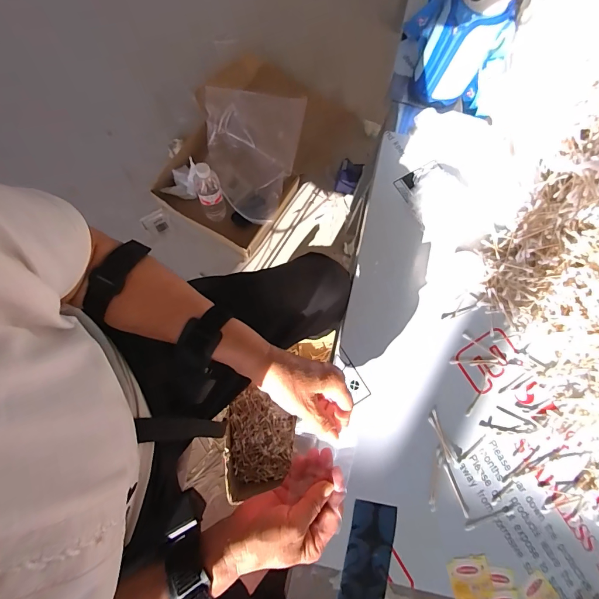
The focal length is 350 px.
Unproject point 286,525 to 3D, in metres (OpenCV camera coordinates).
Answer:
(-0.012, 0.211, 0.331)

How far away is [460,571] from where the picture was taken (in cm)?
46.9

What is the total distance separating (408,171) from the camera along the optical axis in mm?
599

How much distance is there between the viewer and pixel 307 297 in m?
0.501

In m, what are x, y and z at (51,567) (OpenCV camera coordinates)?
(-0.135, 0.146, 0.193)

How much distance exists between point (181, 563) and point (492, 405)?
17.63 inches

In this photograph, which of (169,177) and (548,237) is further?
(169,177)

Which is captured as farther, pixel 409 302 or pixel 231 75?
pixel 231 75

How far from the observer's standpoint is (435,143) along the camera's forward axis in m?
0.604

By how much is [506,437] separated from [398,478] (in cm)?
17.0

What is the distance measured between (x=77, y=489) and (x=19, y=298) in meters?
0.117

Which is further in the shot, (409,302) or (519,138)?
(519,138)

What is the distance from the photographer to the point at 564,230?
551mm

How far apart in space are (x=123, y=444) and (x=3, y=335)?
0.372 ft

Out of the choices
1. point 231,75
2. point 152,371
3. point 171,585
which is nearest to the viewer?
point 171,585

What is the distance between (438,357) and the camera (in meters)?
0.533

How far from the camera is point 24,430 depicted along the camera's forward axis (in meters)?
0.185

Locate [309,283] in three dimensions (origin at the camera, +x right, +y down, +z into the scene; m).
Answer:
(0.015, -0.023, 0.510)

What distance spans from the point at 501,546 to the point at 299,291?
0.443 meters

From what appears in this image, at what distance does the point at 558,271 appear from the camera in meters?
0.532

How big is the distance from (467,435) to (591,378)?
200 mm

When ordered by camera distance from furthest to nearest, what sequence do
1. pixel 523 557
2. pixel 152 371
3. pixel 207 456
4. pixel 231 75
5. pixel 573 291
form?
pixel 231 75 > pixel 207 456 > pixel 573 291 > pixel 523 557 > pixel 152 371

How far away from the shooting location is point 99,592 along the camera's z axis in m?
0.222
